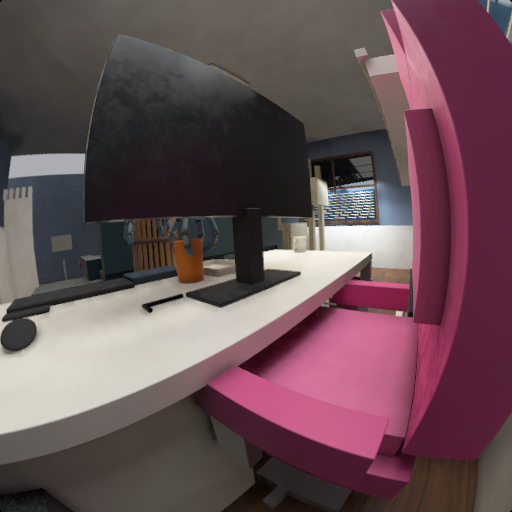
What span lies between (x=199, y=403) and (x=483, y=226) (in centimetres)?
42.5

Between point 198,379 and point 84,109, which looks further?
point 84,109

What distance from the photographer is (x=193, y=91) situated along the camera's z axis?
419mm

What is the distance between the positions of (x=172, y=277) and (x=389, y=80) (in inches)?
41.37

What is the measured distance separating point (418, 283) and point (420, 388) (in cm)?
16.8

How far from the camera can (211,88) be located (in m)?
0.460

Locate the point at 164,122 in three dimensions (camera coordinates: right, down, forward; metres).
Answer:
(-0.197, -0.287, 0.378)

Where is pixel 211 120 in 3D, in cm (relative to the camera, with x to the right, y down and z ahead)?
(-11.4, -34.6, 47.4)

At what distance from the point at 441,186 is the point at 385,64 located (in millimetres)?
594

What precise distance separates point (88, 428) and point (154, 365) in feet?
0.410

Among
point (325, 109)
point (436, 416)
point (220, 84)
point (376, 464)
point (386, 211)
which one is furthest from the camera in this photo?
point (386, 211)

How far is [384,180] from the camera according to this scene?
380.7 cm

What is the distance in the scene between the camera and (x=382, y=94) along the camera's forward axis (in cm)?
52.9

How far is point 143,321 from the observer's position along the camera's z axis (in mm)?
378

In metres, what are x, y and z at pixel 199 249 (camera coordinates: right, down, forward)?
(-0.185, -0.021, 0.696)

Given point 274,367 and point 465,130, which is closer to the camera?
point 465,130

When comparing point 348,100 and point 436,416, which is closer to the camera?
point 436,416

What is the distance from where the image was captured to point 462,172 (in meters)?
0.112

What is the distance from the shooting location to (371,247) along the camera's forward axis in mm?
4125

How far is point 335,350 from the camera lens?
44.8 cm

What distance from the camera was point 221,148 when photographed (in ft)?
1.667

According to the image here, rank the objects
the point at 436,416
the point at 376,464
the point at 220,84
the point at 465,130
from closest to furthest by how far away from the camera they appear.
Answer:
the point at 465,130, the point at 436,416, the point at 376,464, the point at 220,84

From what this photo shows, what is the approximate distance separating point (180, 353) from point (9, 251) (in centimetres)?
289.6
